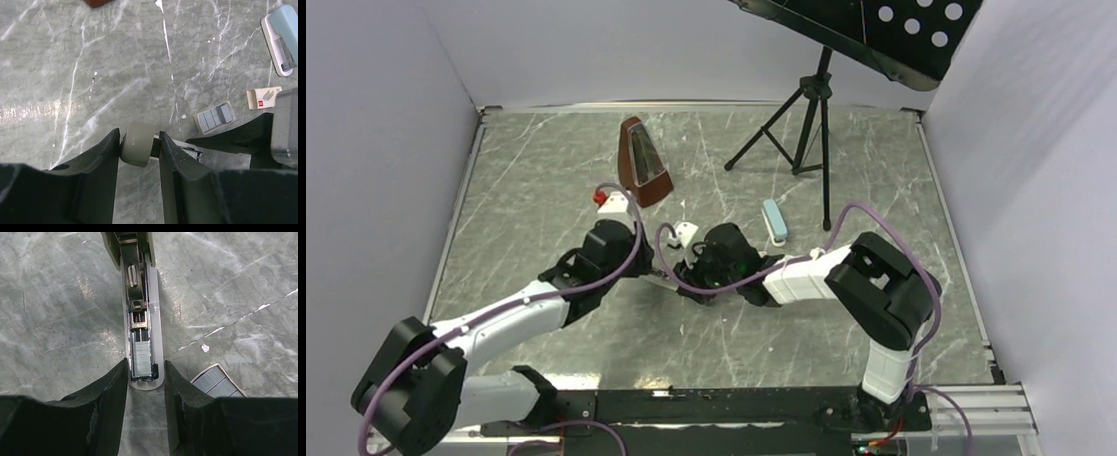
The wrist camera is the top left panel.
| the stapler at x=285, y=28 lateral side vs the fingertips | right |
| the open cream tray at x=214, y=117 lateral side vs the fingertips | right |
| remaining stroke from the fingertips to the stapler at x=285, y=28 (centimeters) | 19.6 |
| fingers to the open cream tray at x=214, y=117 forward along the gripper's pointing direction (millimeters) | 79 |
